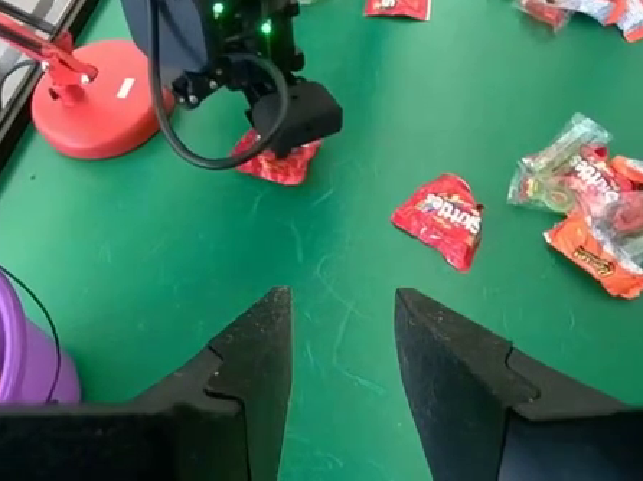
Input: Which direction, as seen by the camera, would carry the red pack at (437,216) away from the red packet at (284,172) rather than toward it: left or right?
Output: right
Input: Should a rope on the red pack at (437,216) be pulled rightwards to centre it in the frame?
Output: no
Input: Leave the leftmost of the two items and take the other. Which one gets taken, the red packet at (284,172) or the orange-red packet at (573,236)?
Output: the orange-red packet
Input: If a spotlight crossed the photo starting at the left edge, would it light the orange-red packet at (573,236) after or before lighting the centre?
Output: after
